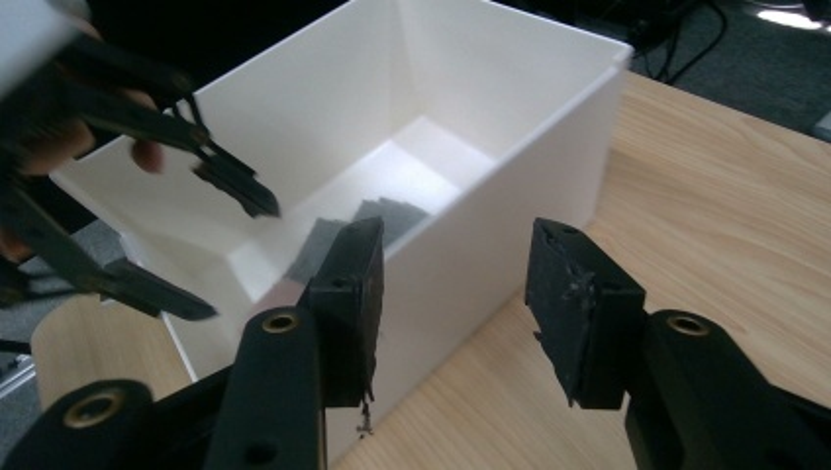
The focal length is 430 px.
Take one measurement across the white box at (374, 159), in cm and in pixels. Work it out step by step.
Real size ≈ 24.7 cm
Opposite edges: (290, 40), (486, 316)
Apparent size = √((486 − 290)² + (316 − 40)²) = 339 px
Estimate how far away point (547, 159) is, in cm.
22.6
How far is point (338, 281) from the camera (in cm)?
7.6
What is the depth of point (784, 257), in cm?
29.1
